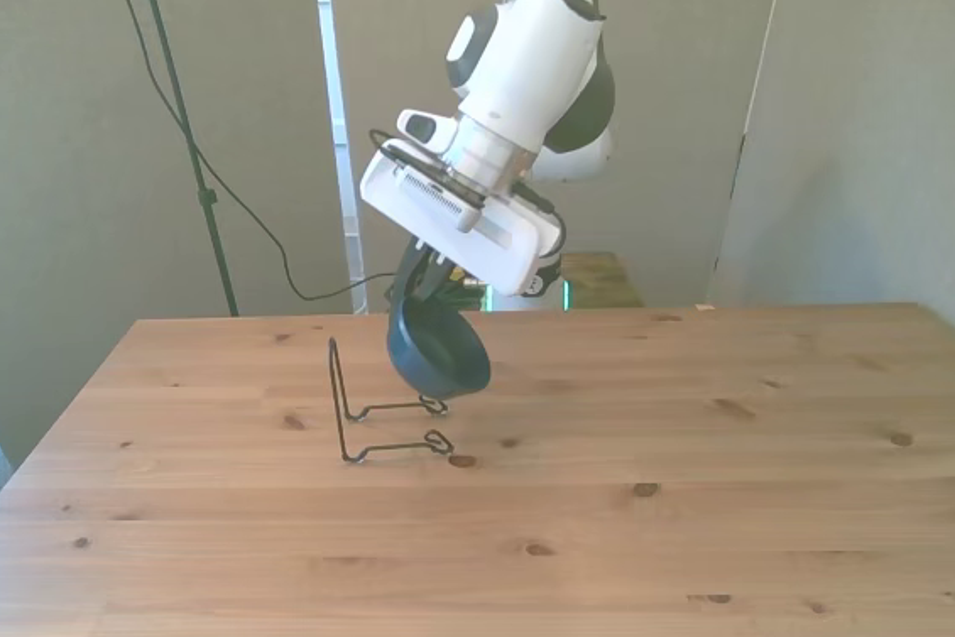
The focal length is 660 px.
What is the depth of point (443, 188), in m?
0.641
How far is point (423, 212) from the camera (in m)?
0.651
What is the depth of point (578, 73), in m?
0.575
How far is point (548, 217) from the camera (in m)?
0.616
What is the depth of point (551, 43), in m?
0.552
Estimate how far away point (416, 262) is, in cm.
67.3
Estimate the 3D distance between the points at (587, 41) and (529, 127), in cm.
8.2
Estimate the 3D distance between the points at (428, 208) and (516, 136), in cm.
11.2
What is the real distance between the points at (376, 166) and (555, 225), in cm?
18.9
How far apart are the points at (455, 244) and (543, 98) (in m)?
0.152
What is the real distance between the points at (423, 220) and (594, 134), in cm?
20.3
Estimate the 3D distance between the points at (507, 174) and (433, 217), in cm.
8.6
